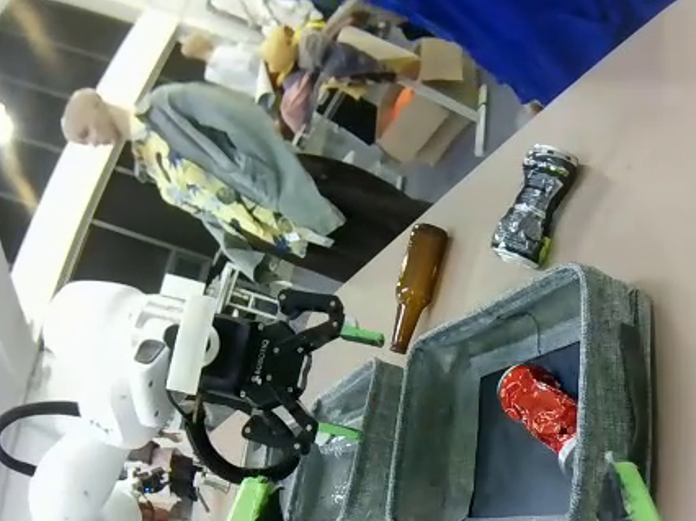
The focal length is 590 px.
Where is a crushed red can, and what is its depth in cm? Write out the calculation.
Pixel: (533, 399)
Opposite edges: (526, 427), (562, 389)
Size in pixels = sqrt((562 - 526)^2 + (427 - 389)^2) = 52 px
True size ≈ 4.6 cm
Depth = focal length * true size / size in pixels = 590 * 4.6 / 52 = 52.2 cm
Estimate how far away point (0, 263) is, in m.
3.572
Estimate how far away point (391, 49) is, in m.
2.693
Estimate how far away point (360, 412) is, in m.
0.933
